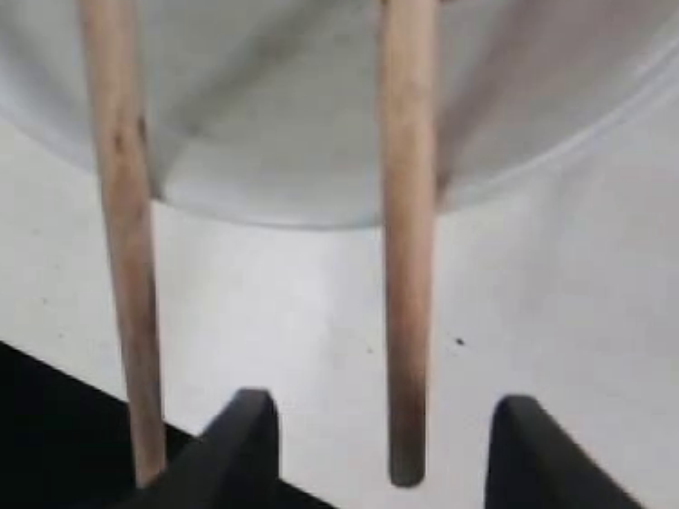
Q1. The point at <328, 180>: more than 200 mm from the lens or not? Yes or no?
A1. no

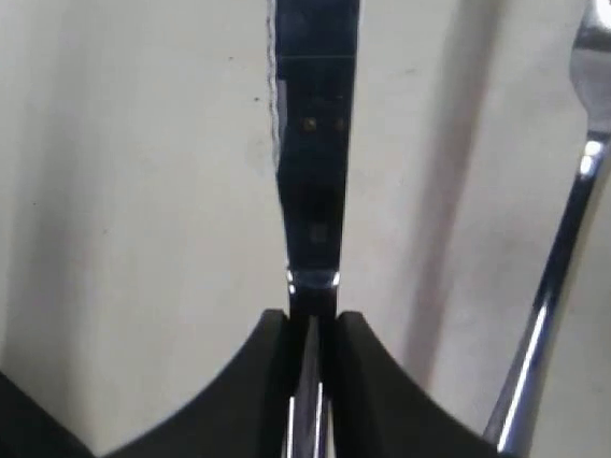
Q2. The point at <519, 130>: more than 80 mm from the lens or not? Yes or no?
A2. yes

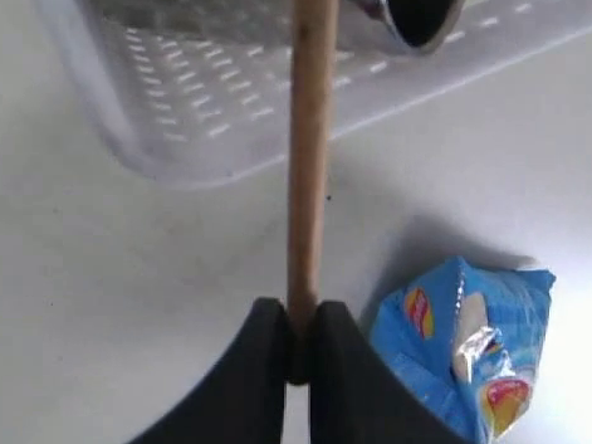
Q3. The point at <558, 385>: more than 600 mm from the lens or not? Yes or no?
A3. no

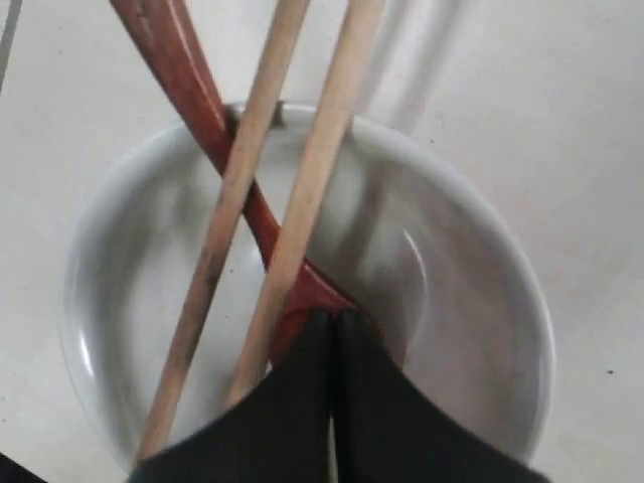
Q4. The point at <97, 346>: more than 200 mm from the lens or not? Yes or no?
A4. no

